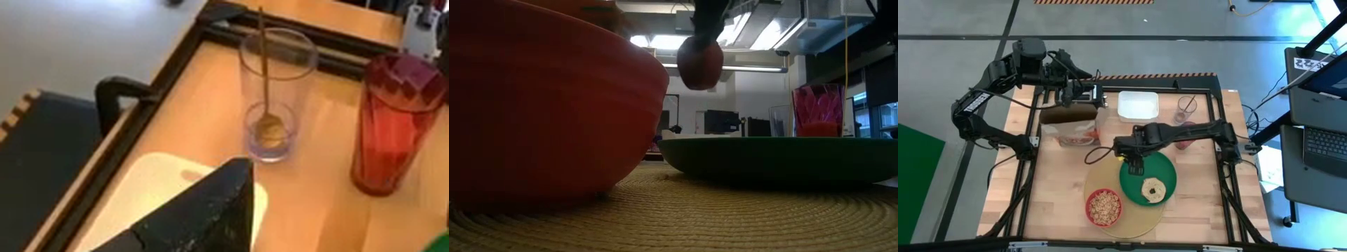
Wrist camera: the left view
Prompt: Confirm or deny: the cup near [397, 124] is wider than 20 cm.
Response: no

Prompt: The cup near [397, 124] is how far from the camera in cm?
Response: 57.7

